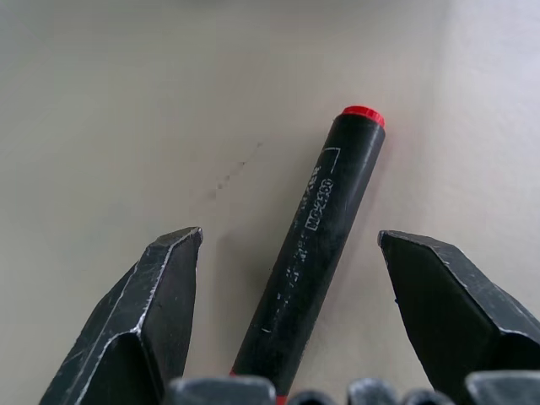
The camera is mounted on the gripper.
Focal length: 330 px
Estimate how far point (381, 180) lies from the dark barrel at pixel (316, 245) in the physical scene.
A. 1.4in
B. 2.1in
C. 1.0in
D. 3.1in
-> A
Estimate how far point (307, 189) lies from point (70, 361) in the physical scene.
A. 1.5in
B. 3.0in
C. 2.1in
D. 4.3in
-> B
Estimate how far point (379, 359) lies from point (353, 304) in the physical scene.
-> 0.7in
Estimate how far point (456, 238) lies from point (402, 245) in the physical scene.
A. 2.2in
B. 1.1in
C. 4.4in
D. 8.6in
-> B
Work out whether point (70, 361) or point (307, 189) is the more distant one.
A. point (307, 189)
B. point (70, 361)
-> A
